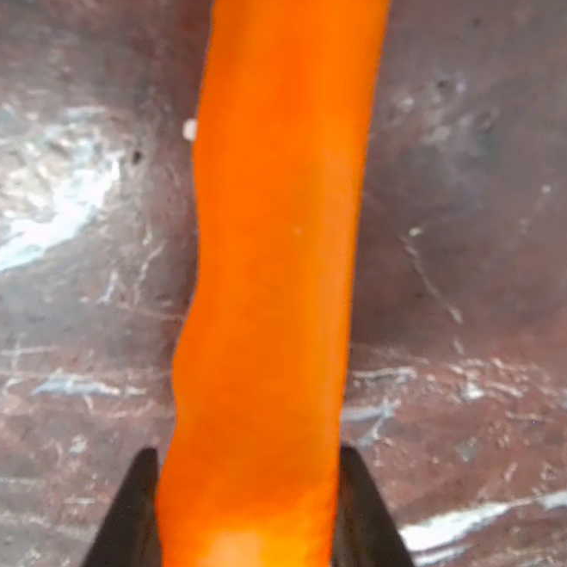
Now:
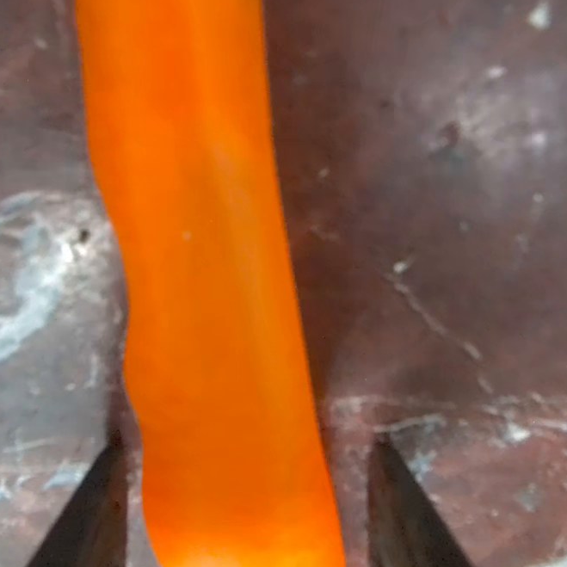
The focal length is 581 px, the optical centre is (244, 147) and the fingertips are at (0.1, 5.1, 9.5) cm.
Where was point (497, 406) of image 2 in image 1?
[463, 367]
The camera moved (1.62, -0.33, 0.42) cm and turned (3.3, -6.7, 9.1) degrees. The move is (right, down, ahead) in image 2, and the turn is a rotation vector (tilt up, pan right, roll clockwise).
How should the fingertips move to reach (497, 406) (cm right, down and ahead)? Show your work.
In image 1: (463, 367)
Lens distortion: small
With the camera's turn undone = (463, 367) rotated by (-3.3, 6.7, -9.1) degrees = (589, 374)
Shift in x = 589 - 497 = 92 px
Pixels from centre = 589 - 244 = 345 px
Depth = (focal length · move right - pixels from centre · move ahead) / shift = (581 · 1.62 - 345 · 0.42) / 92 = (941.22 - 144.9) / 92 = 796.32 / 92 = 8.7 cm
Right of the camera ≈ 3.8 cm
Down from the camera ≈ 3.6 cm
From the fingertips = (right, down, depth) - fingertips = (3.8, 3.6, 8.7) - (0.1, 5.1, 9.5) = (3.7, -1.5, -0.8) cm
Between the fingers? maybe
